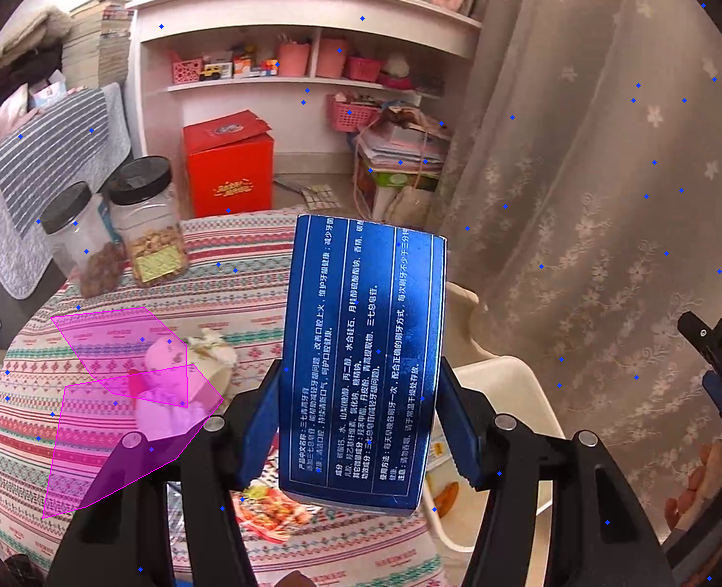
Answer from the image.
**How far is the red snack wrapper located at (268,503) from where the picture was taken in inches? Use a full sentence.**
The red snack wrapper located at (268,503) is at a depth of 6.5 inches.

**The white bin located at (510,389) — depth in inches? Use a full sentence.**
The camera is separated from the white bin located at (510,389) by 15.7 inches.

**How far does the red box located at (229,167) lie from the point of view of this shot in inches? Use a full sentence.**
The camera depth at the red box located at (229,167) is 28.6 inches.

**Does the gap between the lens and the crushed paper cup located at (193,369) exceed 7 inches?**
Yes.

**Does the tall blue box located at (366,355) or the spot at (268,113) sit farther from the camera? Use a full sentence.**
Of the tall blue box located at (366,355) and the spot at (268,113), the one farther from the camera is the spot at (268,113).

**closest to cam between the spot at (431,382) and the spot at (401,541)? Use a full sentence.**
Of the spot at (431,382) and the spot at (401,541), the lower depth value goes to the spot at (431,382).

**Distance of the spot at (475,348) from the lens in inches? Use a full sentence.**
The distance between the lens and the spot at (475,348) is 28.0 inches.

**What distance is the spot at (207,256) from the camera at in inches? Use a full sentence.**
Relative to the camera, the spot at (207,256) sits at a depth of 16.3 inches.

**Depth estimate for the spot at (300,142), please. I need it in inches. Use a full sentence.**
The spot at (300,142) appears at a camera distance of 43.3 inches.

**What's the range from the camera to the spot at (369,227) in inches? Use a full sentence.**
From where the picture was taken, the spot at (369,227) is about 4.3 inches away.

